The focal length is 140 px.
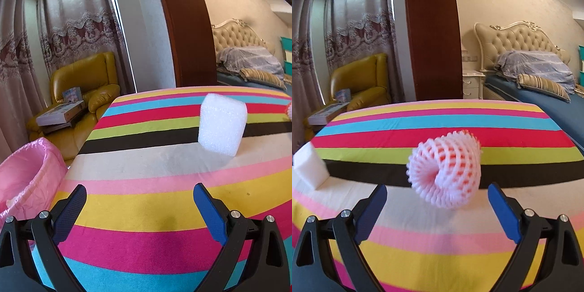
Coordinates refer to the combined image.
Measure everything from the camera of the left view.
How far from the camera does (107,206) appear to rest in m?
0.140

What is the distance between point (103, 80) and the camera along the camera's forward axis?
1281mm

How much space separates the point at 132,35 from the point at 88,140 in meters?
1.454

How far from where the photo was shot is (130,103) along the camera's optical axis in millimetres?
401

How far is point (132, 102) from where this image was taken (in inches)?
15.94

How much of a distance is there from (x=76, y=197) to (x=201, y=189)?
9.4 cm

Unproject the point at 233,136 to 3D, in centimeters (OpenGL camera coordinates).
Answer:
(10.7, 1.2, -14.5)

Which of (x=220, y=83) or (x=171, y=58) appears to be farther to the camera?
(x=220, y=83)

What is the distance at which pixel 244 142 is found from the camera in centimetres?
18.0

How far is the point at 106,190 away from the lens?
0.519ft

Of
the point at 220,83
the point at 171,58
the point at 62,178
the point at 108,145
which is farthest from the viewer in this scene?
the point at 220,83

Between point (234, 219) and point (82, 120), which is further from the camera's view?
point (82, 120)

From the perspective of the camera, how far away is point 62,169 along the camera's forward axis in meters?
0.209

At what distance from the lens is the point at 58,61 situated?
50.39 inches

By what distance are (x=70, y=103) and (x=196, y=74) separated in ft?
3.336

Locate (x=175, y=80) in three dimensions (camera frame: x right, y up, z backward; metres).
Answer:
(0.179, 0.395, -0.759)

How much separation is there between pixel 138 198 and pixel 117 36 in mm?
1735

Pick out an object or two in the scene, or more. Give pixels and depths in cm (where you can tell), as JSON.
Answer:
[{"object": "striped tablecloth", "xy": [162, 209], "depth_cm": 12.8}, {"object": "pink-lined bin", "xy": [23, 180]}, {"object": "yellow leather armchair", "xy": [86, 90], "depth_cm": 128.5}, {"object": "white foam block", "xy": [221, 125], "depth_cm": 14.6}]
